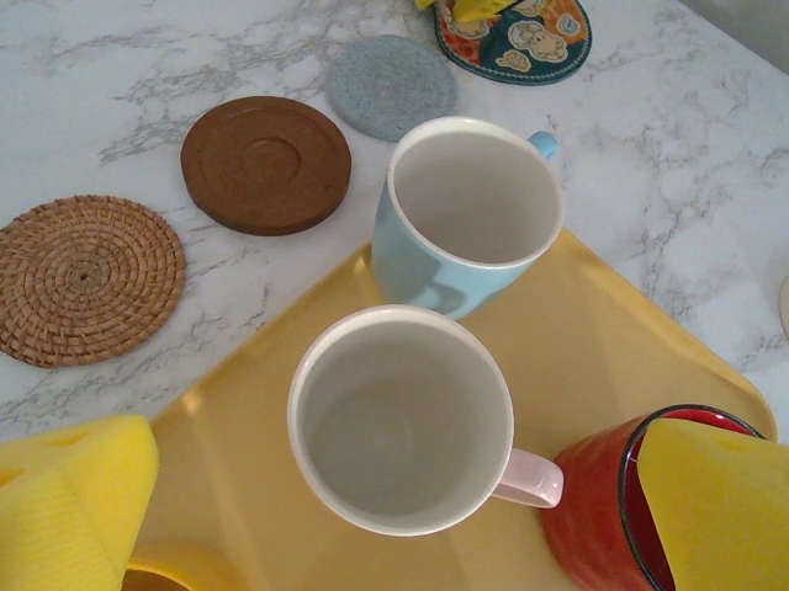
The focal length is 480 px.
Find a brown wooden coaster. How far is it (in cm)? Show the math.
Position in the image: (264, 159)
Edge pixels: (181, 165), (350, 165)
Span in pixels = 350 − 181 = 169 px
Actual span ≈ 10.8 cm
Distance from the camera = focal length × actual span / span in pixels = 480 × 10.8 / 169 = 30.7 cm
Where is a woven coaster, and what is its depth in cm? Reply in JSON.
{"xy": [91, 265], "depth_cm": 27.3}
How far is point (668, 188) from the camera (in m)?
0.39
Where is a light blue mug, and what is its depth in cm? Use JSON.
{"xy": [472, 203], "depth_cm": 27.2}
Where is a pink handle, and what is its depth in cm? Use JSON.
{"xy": [533, 480], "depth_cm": 18.3}
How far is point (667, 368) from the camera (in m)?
0.32
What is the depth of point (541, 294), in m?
0.32
